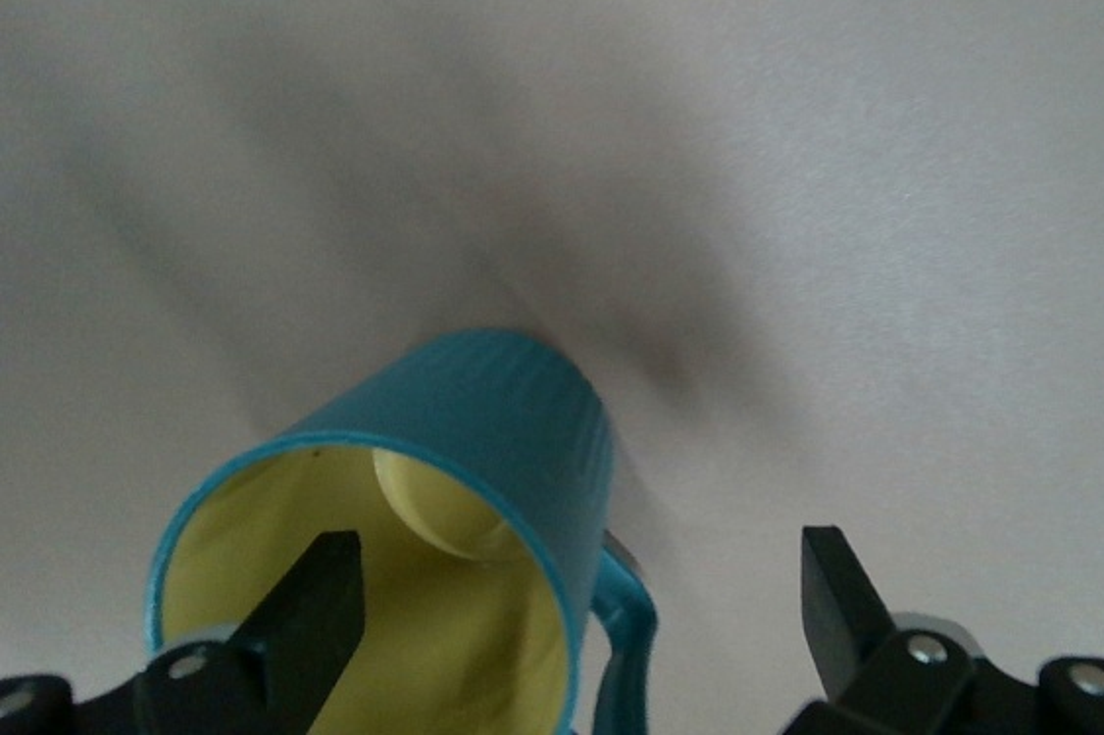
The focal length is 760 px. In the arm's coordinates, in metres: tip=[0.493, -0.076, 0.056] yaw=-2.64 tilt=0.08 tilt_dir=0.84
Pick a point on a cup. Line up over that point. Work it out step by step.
Cup: at (499, 418)
Where the gripper would land: (582, 543)
Offset right in the picture ≈ -0.018 m
Offset up in the picture ≈ 0.028 m
Picture right, in the arm's axes = (cos(yaw), sin(yaw)) = (cos(-2.64), sin(-2.64)) = (-0.877, -0.481)
Picture up, in the arm's axes = (-sin(yaw), cos(yaw)) = (0.481, -0.877)
Move = offset right * picture right + offset up * picture up = -0.018 * (-0.877, -0.481) + 0.028 * (0.481, -0.877) = (0.029, -0.016) m
Goal = tip + move = (0.493, -0.076) + (0.029, -0.016) = (0.522, -0.092) m
Distance to move = sqrt(0.029^2 + (-0.016)^2) = 0.033 m
Lined up before moving (within 0.02 m)? 0.033 >= 0.02, so no
